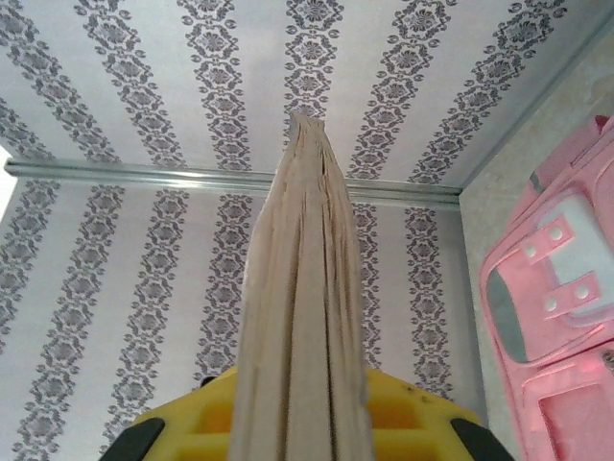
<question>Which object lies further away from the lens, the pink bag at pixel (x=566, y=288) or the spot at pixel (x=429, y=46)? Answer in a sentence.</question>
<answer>In this photo, of the pink bag at pixel (x=566, y=288) and the spot at pixel (x=429, y=46), the more distant one is the spot at pixel (x=429, y=46).</answer>
